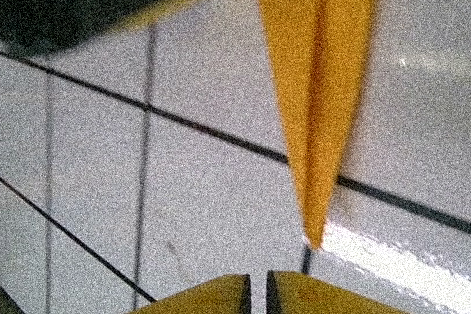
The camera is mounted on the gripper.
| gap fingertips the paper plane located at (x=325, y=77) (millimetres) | 78 |
